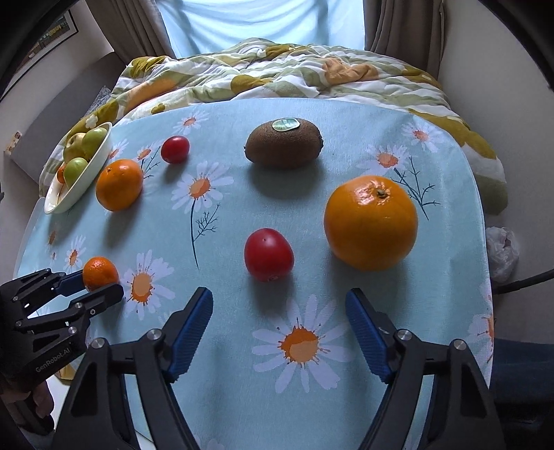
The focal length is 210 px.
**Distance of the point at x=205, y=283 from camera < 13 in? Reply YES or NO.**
YES

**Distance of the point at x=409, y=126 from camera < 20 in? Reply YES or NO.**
YES

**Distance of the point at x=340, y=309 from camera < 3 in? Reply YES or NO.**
NO

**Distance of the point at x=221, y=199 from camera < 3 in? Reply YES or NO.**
NO

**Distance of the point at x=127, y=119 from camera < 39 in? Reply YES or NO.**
YES

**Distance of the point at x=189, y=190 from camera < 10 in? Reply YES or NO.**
YES

